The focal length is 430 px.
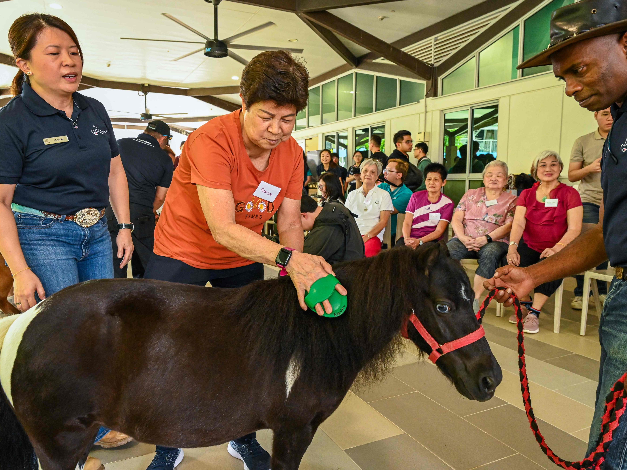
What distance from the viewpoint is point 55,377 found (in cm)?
116

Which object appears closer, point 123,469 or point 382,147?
point 123,469

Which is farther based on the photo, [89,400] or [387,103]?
[387,103]

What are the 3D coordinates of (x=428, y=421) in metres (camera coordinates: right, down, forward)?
(0.63, 1.02, 2.37)

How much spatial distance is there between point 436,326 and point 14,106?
1.63 metres

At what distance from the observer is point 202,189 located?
1453mm

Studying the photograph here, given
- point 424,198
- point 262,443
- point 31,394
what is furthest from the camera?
point 424,198

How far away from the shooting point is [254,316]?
1.29m

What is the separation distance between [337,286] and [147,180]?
295cm

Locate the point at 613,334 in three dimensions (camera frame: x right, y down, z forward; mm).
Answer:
(831, 277, 1202)

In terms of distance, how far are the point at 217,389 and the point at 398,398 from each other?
1.73 m

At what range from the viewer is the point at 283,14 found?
28.1 ft

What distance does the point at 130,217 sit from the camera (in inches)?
125

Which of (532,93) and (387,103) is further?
(387,103)

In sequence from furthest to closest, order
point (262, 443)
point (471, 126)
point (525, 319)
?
point (471, 126) > point (525, 319) > point (262, 443)

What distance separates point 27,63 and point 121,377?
1.19m

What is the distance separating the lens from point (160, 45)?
33.6 feet

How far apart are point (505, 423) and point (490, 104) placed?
709 centimetres

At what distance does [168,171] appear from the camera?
149 inches

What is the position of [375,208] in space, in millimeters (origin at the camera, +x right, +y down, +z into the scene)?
(746, -316, 5190)

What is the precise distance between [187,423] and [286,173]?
951 millimetres

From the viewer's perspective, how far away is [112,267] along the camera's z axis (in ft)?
6.31

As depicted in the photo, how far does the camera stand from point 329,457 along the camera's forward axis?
2.04m
